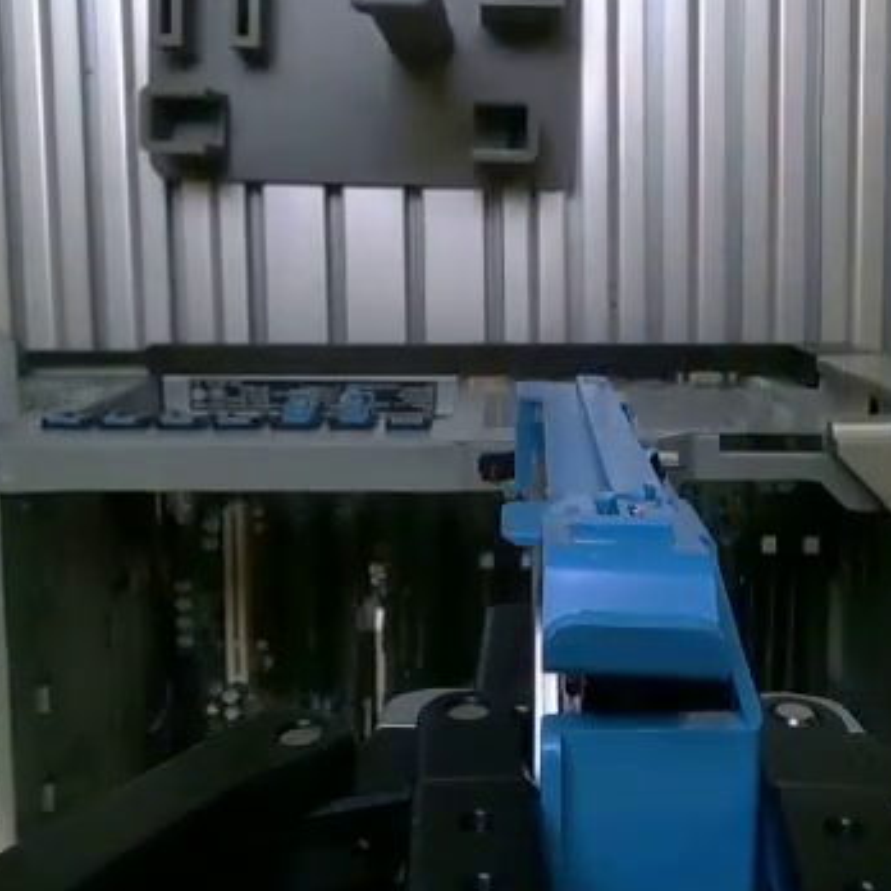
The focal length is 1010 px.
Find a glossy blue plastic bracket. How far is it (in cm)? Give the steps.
Pixel: (649, 792)
Opposite edges: (544, 659), (734, 632)
Size in the image = sqrt((734 - 544)^2 + (659 - 632)^2) = 192 px
Physical size: about 1.9 cm
Depth = focal length * physical size / size in the image = 1010 * 1.9 / 192 = 10.0 cm
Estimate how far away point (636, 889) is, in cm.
9.3
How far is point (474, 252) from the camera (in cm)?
49.8
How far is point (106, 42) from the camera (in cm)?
48.6
